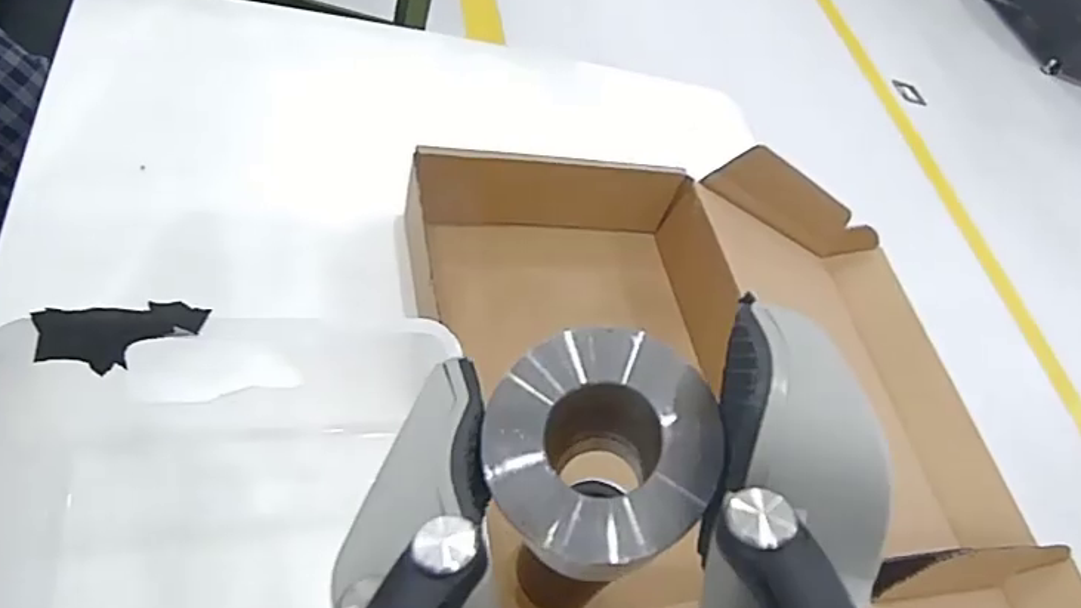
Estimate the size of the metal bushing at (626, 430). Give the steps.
Actual span ≈ 3.8 cm
Edges: (503, 511), (703, 381)
Span in the image = √((703 - 503)² + (511 - 381)²) = 239 px
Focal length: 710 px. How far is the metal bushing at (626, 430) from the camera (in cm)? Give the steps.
Depth = focal length × actual span / span in the image = 710 × 3.8 / 239 = 11.3 cm
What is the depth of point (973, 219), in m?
2.05
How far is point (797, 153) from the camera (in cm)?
187.9
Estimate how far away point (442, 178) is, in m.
0.48
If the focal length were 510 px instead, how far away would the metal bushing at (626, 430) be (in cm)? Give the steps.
Depth = focal length × actual span / span in the image = 510 × 3.8 / 239 = 8.1 cm
